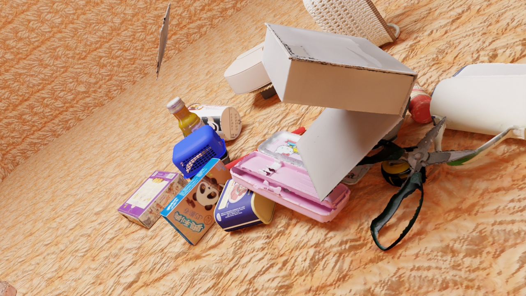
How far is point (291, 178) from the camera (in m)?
0.61
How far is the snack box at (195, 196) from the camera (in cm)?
73.7
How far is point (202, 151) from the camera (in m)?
0.81
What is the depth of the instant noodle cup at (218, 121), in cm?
100.5
